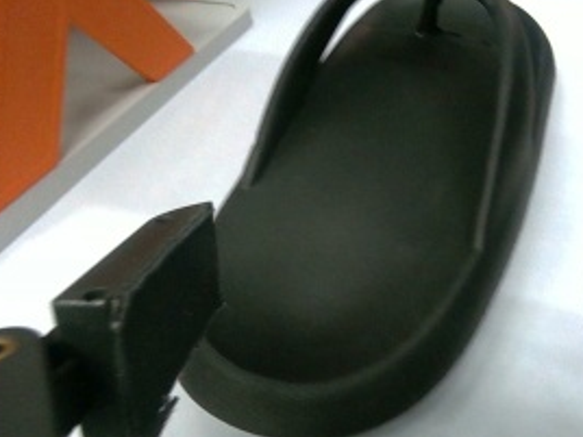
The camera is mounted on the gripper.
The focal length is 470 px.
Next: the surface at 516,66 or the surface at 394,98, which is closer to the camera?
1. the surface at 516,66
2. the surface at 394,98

1

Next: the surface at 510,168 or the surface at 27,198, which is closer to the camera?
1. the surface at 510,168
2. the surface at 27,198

1

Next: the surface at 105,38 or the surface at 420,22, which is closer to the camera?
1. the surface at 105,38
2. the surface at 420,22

1

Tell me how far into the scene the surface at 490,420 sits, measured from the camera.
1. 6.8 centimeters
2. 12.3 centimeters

2

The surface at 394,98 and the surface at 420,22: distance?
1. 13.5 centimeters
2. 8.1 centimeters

2

